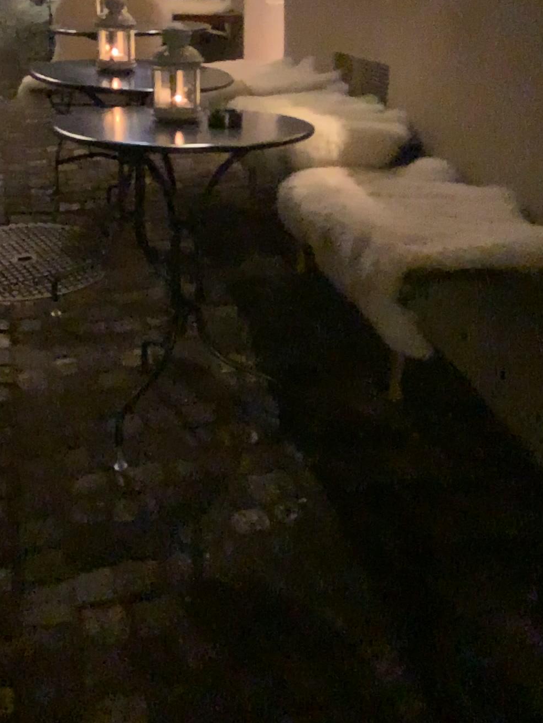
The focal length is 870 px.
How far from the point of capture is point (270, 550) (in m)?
1.84

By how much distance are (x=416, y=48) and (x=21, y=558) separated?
1.72 meters

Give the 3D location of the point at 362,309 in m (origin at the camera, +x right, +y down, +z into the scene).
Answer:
(0.20, -0.11, 1.90)

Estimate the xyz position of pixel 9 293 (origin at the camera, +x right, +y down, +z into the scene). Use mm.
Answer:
(-885, -231, 2909)

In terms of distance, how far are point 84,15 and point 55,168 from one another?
71 cm

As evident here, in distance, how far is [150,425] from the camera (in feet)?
7.31

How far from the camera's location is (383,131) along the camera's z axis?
2.49 m

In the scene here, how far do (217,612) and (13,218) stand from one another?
230cm

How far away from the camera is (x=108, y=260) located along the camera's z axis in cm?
319

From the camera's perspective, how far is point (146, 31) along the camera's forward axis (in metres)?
3.05

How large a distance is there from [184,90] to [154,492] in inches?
36.3

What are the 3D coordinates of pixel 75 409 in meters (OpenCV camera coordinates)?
(-0.52, 0.13, 2.30)

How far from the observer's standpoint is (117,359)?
2.54 metres

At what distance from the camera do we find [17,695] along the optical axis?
1.53 metres

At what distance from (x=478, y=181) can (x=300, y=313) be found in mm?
766

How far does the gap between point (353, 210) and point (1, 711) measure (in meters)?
1.29

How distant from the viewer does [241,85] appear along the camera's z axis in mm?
3214

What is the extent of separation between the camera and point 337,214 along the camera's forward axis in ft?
6.73
